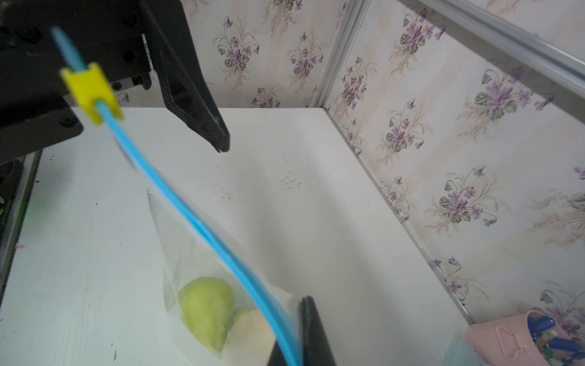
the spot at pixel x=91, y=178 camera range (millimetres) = 419
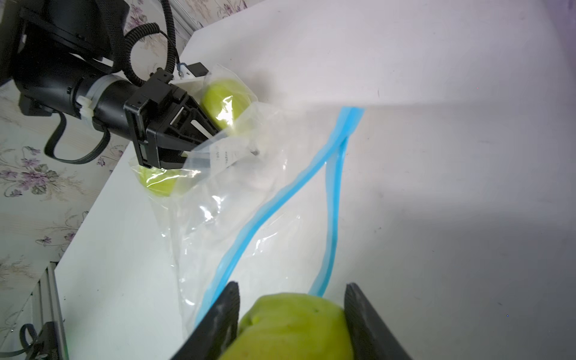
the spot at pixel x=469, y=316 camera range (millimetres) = 118
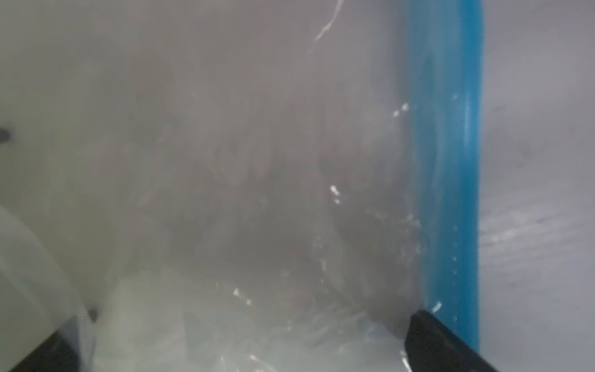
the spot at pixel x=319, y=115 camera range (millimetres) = 91
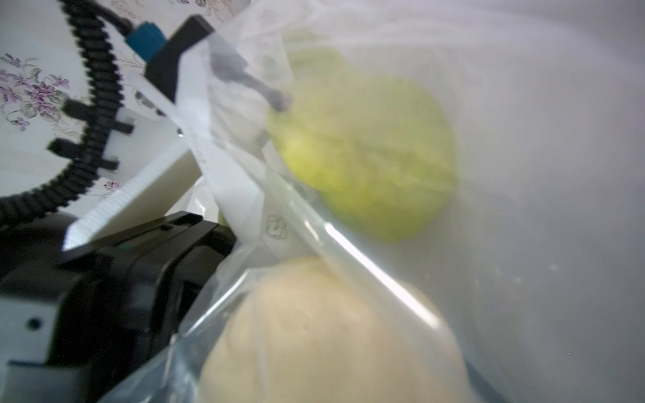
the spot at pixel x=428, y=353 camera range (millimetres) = 74
